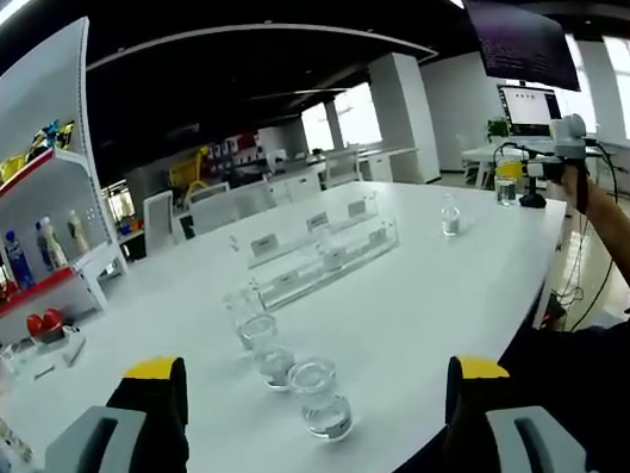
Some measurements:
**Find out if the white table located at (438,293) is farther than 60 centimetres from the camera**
No.

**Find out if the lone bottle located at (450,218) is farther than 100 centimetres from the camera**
No.

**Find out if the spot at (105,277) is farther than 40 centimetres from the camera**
Yes.

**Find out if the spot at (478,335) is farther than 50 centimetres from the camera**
No.

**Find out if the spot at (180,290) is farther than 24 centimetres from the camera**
Yes.

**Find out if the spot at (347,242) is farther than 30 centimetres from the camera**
Yes.

